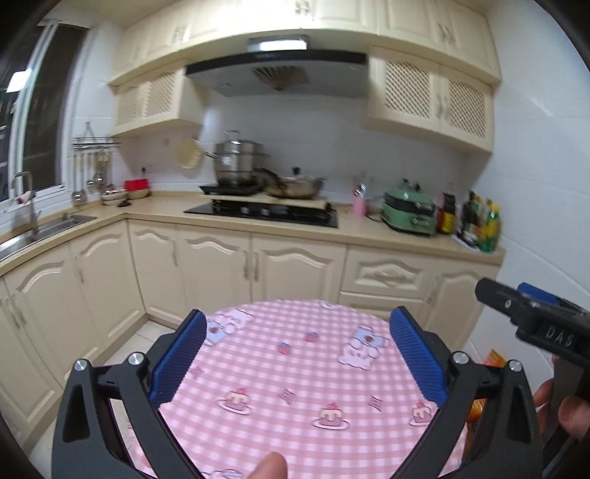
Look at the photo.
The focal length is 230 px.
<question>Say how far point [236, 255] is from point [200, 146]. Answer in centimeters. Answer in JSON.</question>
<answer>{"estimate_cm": 95.5}</answer>
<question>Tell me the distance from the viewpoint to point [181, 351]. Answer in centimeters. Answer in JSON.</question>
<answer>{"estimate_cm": 8.3}</answer>
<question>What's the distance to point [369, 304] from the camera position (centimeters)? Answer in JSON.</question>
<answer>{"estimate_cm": 97.7}</answer>
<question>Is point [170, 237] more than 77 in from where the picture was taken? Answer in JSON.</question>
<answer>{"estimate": false}</answer>
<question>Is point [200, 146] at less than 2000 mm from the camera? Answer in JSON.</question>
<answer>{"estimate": true}</answer>
